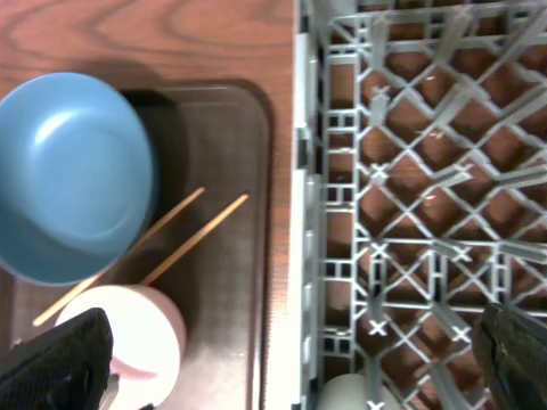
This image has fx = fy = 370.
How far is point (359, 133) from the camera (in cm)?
32.8
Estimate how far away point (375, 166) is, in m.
0.324
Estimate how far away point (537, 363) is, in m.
0.073
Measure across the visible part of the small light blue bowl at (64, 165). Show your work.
Real size ≈ 20.1 cm
Opposite edges: (63, 73), (63, 284)
Size in pixels = 284 - 73 = 211 px
